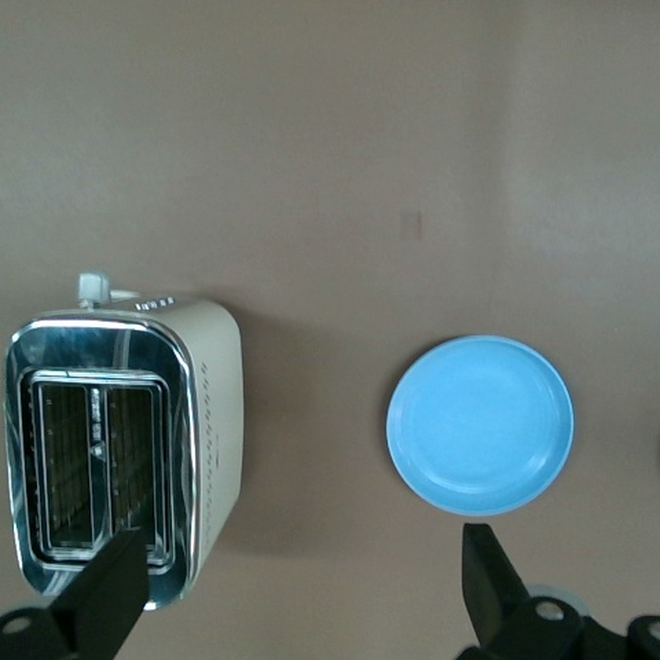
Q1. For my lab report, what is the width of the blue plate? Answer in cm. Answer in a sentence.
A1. That'd be about 19.7 cm.

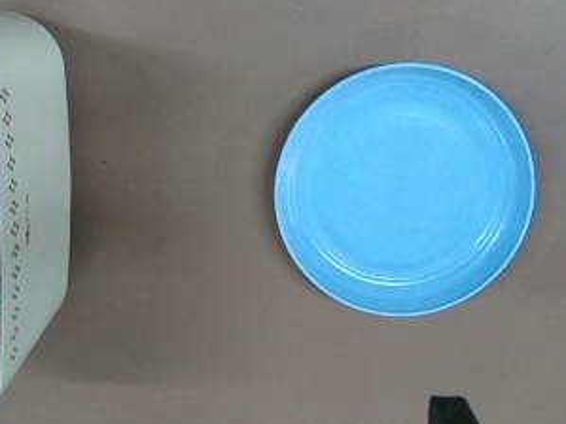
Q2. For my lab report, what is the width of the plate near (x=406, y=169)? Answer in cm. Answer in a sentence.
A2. That'd be about 19.8 cm.

